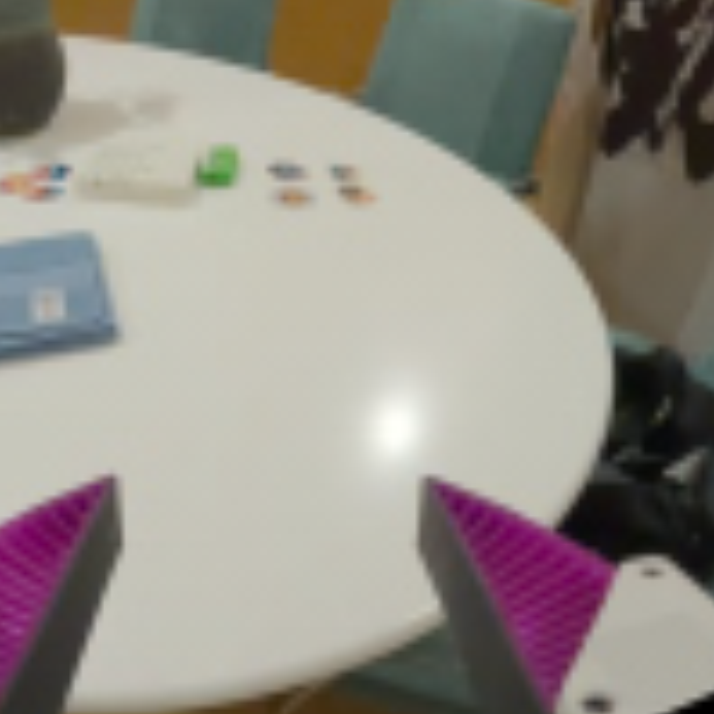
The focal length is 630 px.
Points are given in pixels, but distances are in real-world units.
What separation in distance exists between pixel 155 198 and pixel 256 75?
1.935ft

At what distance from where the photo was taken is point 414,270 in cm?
69.4

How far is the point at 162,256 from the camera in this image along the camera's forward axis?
65.5 centimetres

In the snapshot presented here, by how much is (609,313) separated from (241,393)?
1.409 m

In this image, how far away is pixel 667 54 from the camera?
3.904 ft

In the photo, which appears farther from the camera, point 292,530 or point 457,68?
point 457,68

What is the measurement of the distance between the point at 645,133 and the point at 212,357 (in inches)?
48.76

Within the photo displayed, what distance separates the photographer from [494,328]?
62.9 cm

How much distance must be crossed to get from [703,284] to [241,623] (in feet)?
5.244

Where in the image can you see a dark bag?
(659, 479)

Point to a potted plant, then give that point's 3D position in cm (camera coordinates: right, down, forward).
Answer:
[10,25], at (-50.6, -47.8, 73.4)

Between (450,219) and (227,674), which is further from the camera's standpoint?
(450,219)

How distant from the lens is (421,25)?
4.378 ft

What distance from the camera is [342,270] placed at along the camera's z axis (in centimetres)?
67.7

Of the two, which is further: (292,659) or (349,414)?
(349,414)

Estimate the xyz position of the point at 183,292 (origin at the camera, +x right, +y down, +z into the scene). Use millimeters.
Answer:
(-172, -63, 614)

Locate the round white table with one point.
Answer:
[191, 421]

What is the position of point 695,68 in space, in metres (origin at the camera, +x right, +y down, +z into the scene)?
(0.814, -0.616, 1.196)

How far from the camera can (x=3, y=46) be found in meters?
0.741

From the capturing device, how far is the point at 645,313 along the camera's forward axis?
164.7 cm
